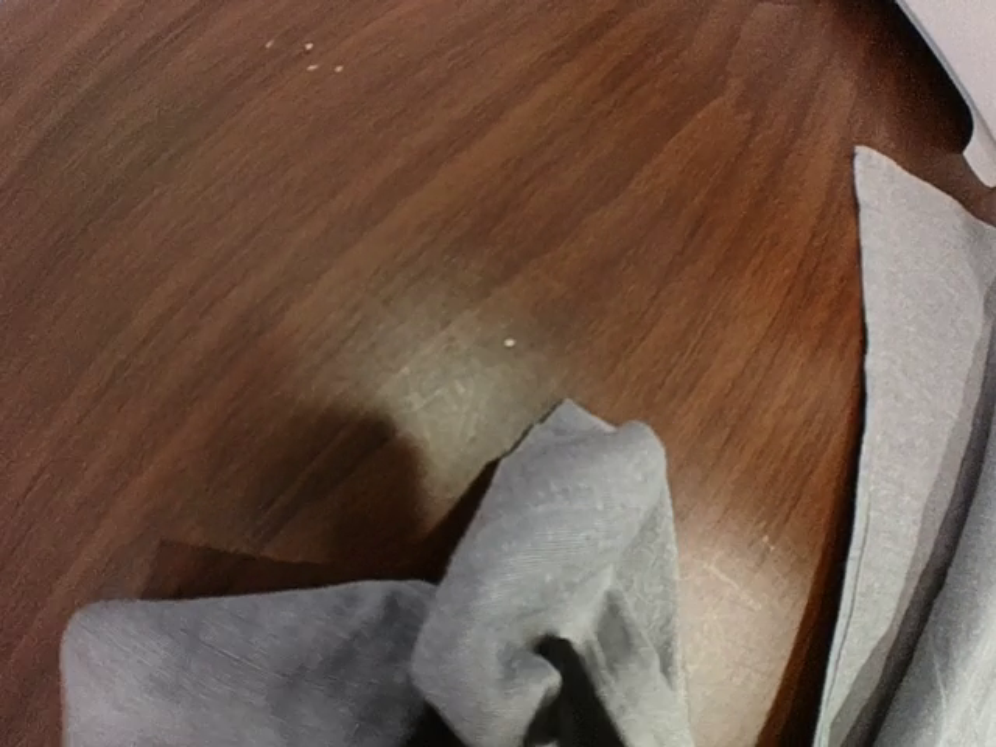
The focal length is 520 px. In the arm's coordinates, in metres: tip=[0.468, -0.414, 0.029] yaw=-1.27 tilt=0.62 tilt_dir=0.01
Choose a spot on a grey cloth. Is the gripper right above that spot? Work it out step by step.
Grey cloth: pixel (561, 545)
Spot straight below the gripper: (516, 660)
Gap right in the picture ≈ 0.005 m
Gap up in the picture ≈ 0.024 m
Picture right, in the arm's axes = (cos(yaw), sin(yaw)) = (cos(-1.27), sin(-1.27)) = (0.296, -0.955)
Picture up, in the arm's axes = (-sin(yaw), cos(yaw)) = (0.955, 0.296)
Move = gap right * picture right + gap up * picture up = 0.005 * (0.296, -0.955) + 0.024 * (0.955, 0.296) = (0.024, 0.002) m
New position = tip + move = (0.468, -0.414) + (0.024, 0.002) = (0.492, -0.412) m
Distance to move = sqrt(0.024^2 + 0.002^2) = 0.024 m
Lined up (within 0.02 m)? 0.024 >= 0.02, so no
